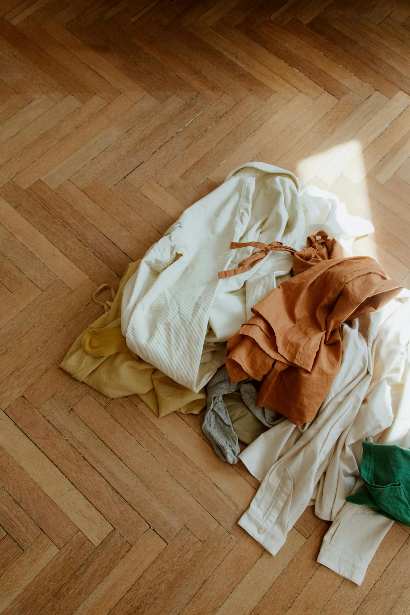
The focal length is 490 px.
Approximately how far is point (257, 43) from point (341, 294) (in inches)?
41.0

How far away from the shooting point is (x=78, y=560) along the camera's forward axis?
110 cm

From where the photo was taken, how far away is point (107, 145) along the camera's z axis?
5.00ft

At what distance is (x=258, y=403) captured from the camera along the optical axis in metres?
1.15

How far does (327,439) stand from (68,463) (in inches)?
24.3

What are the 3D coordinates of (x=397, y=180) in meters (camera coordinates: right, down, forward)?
(0.58, -0.38, 1.48)

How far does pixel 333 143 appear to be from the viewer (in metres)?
1.52

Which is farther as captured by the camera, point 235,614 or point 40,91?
point 40,91

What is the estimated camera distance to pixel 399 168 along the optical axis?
1.49 metres

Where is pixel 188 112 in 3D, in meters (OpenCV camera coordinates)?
(-0.05, -0.63, 1.56)

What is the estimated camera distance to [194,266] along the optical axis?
4.06 feet

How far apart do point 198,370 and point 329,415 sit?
0.32 metres

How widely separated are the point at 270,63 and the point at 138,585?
62.0 inches

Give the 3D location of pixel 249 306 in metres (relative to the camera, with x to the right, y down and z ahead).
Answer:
(0.11, 0.00, 1.17)

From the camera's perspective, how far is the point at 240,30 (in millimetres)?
1681

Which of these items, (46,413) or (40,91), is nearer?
(46,413)

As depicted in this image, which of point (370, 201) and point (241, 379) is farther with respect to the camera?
point (370, 201)

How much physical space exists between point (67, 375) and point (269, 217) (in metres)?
0.67

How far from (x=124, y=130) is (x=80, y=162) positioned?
176 millimetres

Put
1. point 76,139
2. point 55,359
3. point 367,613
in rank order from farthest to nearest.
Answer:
point 76,139
point 55,359
point 367,613

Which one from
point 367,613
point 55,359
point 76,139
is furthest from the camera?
point 76,139

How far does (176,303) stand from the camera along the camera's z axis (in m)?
1.18

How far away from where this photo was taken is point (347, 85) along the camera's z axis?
1.60 metres
